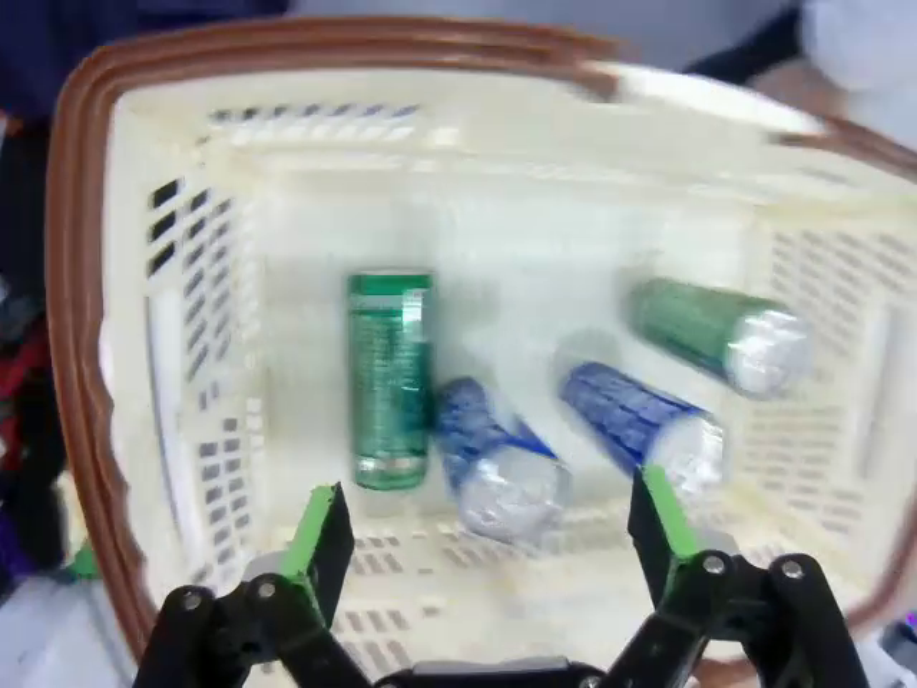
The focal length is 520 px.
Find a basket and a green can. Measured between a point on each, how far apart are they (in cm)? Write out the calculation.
Basket: at (239, 165), depth: about 25.5 cm
Green can: at (390, 300), depth: about 28.5 cm
Difference across the image: about 11.0 cm
Depth difference = 28.5 - 25.5 = 3.0 cm
Distance = sqrt(difference across the image^2 + depth difference^2) = sqrt(11.0^2 + 3.0^2) = 11.4 cm
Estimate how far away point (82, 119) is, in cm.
10.3
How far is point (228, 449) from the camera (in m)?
0.257
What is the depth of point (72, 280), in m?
0.113
